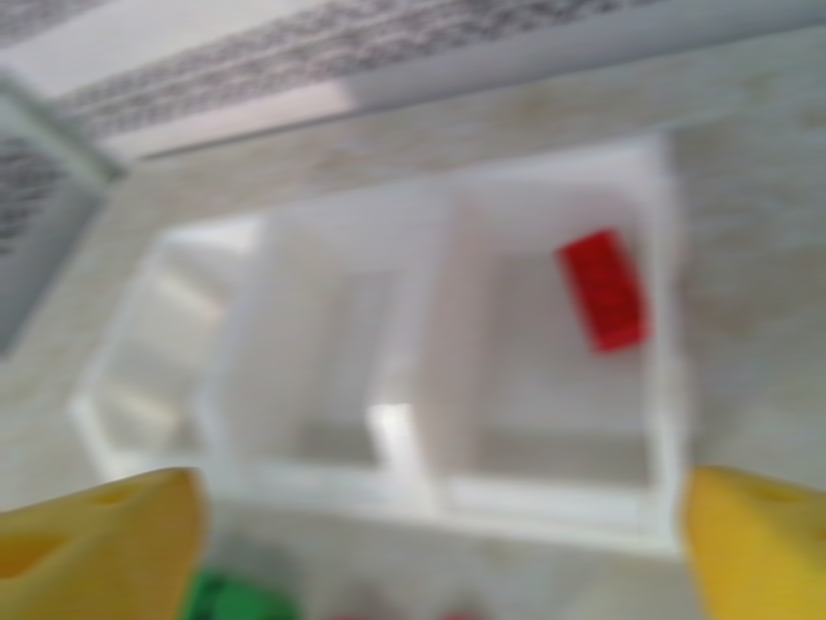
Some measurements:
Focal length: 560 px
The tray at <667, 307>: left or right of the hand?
Horizontally, the tray at <667, 307> is offset from the gripper to the right.
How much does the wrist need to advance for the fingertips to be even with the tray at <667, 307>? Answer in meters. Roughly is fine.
Ignoring sideways offset, the tray at <667, 307> is ahead of the fingertips along the tool axis by 0.13 m.
